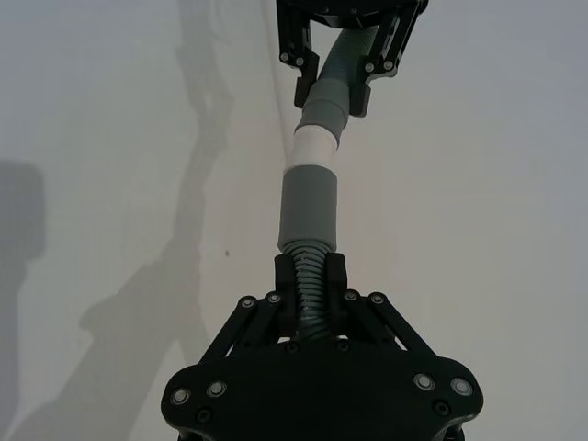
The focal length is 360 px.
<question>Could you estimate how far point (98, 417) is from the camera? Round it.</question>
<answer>0.18 metres</answer>
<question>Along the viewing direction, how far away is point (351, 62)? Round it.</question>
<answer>0.20 metres</answer>
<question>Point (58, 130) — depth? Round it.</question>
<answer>0.20 metres</answer>
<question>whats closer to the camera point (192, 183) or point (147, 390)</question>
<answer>point (147, 390)</answer>
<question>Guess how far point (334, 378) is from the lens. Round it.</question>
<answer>0.10 metres</answer>
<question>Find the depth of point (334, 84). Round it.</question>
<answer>0.20 metres</answer>
